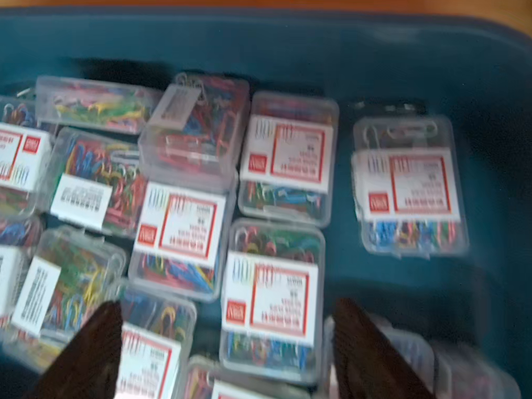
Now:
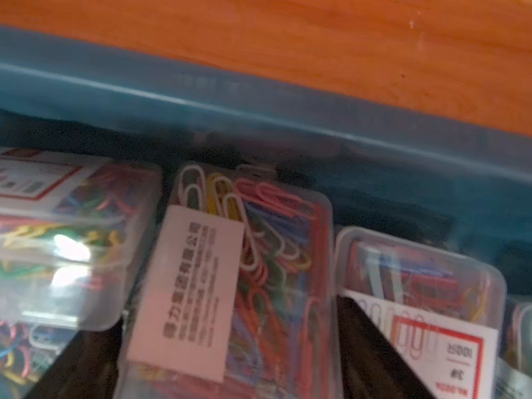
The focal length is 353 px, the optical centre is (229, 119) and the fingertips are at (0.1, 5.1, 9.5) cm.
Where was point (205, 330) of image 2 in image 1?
[178, 117]
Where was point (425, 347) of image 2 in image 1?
[293, 137]
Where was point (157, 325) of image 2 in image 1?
[159, 115]
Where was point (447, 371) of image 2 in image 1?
[305, 147]
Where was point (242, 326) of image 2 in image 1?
[195, 120]
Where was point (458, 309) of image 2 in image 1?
[313, 120]
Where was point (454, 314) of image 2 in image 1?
[309, 122]
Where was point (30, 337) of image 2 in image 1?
[111, 158]
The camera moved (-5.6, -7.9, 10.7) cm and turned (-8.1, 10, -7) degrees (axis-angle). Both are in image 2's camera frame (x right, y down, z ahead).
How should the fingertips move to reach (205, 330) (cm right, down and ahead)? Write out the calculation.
In image 1: (178, 117)
Lens distortion: small
With the camera's turn undone = (178, 117) rotated by (8.1, -10, 7) degrees = (116, 55)
Shift in y = 55 - 330 = -275 px
Pixels from centre = 55 - 119 = -64 px
Depth = (focal length · move down - pixels from centre · move ahead) / shift = (353 · (-7.9) - (-64) · 10.7) / (-275) = (-2788.7 - (-684.8)) / (-275) = -2103.9 / (-275) = 7.7 cm
Right of the camera ≈ -0.5 cm
Down from the camera ≈ 4.3 cm
Offset = (right, down, depth) - fingertips = (-0.5, 4.3, 7.7) - (0.1, 5.1, 9.5) = (-0.6, -0.8, -1.8) cm
Between the fingers? maybe
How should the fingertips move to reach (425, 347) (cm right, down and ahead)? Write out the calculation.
In image 1: (293, 137)
Lens distortion: small
With the camera's turn undone = (293, 137) rotated by (8.1, -10, 7) degrees = (231, 91)
Shift in y = 91 - 347 = -256 px
Pixels from centre = 91 - 119 = -28 px
Depth = (focal length · move down - pixels from centre · move ahead) / shift = (353 · (-7.9) - (-28) · 10.7) / (-256) = (-2788.7 - (-299.6)) / (-256) = -2489.1 / (-256) = 9.7 cm
Right of the camera ≈ 5.4 cm
Down from the camera ≈ 5.9 cm
Offset = (right, down, depth) - fingertips = (5.4, 5.9, 9.7) - (0.1, 5.1, 9.5) = (5.3, 0.8, 0.2) cm
Between the fingers? no
